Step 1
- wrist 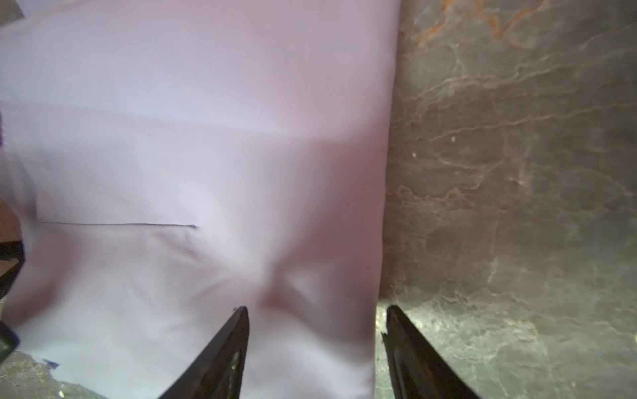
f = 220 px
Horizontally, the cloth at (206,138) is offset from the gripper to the left.
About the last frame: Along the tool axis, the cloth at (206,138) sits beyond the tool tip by 4cm.
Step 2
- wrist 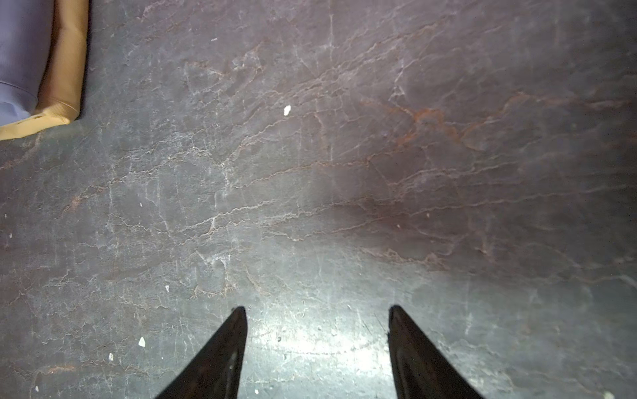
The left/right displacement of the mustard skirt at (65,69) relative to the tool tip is 26cm left.
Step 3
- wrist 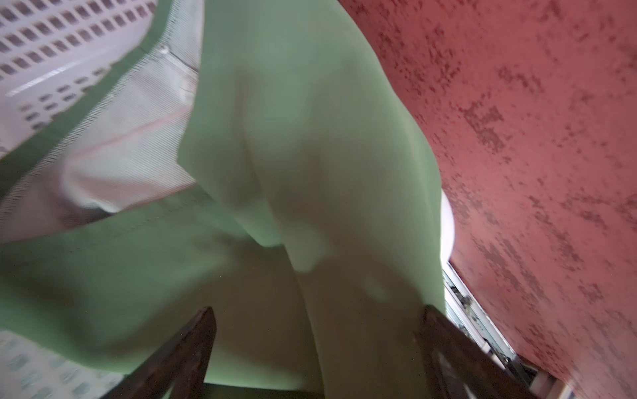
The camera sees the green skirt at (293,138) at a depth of 14cm.
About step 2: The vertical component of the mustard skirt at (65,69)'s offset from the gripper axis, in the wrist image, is 9cm up.
